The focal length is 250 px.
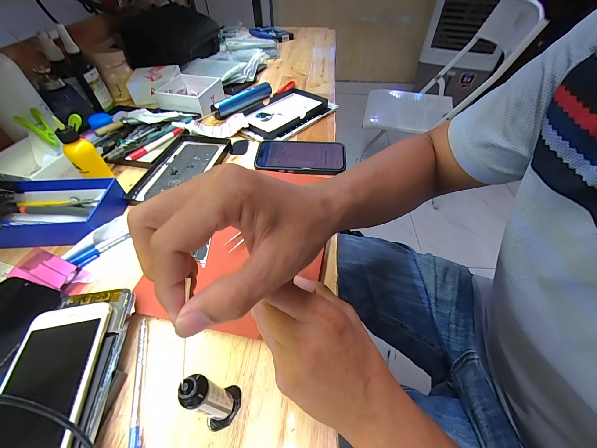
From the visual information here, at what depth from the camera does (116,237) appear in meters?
0.319

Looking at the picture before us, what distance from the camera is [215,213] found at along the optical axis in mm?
124

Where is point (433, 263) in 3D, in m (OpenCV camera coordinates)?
(0.242, 0.070, 0.453)

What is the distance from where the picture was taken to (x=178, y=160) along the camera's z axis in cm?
42.7

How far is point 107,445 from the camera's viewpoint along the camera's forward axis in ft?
0.641

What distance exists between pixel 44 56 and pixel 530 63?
72.3 centimetres

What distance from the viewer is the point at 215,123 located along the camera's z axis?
0.509 meters

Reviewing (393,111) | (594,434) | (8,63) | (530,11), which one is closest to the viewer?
(594,434)

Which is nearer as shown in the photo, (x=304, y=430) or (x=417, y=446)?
(x=417, y=446)

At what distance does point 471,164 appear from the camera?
0.278 m

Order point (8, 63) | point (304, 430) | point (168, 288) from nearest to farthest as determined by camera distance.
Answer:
point (168, 288), point (304, 430), point (8, 63)

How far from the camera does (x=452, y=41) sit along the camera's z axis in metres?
1.293

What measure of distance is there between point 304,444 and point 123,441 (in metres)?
0.142

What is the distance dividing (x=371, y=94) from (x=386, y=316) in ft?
3.651

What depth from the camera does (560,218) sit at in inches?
8.43

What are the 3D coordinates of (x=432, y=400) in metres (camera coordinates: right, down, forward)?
(0.179, 0.237, 0.339)

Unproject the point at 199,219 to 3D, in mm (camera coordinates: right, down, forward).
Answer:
(-48, -2, 123)

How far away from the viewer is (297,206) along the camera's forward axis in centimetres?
15.3

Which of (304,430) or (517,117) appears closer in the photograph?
(304,430)

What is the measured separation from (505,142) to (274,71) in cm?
60.2

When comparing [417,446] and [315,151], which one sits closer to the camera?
[417,446]

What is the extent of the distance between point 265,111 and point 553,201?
474 millimetres

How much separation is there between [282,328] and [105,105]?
23.92 inches
